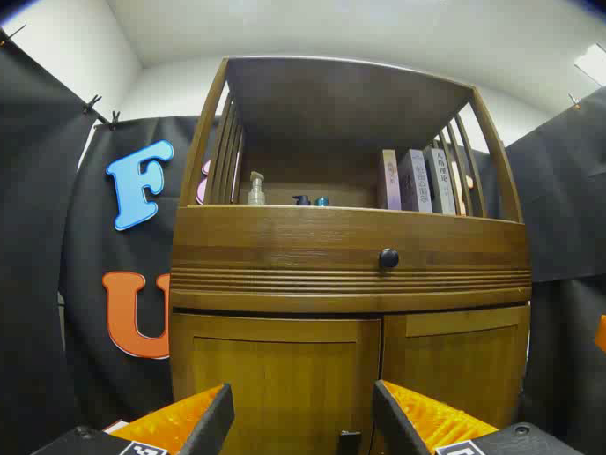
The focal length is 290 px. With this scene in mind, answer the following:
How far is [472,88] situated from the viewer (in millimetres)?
524

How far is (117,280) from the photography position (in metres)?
0.708

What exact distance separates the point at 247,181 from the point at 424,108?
522 millimetres

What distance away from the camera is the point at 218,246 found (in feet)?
1.103

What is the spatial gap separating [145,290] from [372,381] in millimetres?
704

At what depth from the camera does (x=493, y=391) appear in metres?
0.292

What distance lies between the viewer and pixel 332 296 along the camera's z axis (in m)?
0.326

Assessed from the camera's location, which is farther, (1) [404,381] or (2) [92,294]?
(2) [92,294]

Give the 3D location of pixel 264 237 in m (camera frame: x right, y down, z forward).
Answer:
(-0.047, 0.014, 0.344)

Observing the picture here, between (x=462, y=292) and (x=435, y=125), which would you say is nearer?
(x=462, y=292)

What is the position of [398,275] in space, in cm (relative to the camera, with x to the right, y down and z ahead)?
(12.2, 6.7, 33.9)

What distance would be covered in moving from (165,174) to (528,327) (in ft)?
3.422

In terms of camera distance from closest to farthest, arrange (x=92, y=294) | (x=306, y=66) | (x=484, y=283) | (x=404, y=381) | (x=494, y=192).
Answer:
(x=404, y=381), (x=484, y=283), (x=306, y=66), (x=92, y=294), (x=494, y=192)

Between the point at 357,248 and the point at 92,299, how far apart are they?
808 millimetres

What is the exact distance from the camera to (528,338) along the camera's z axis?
30.8 centimetres

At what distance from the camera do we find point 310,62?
19.75 inches

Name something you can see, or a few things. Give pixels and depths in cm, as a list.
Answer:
- wooden shoe cabinet (349, 233): 35.3 cm
- pump bottle (255, 189): 70.6 cm
- round black knob (388, 257): 32.8 cm

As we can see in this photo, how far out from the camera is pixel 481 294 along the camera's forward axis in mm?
333
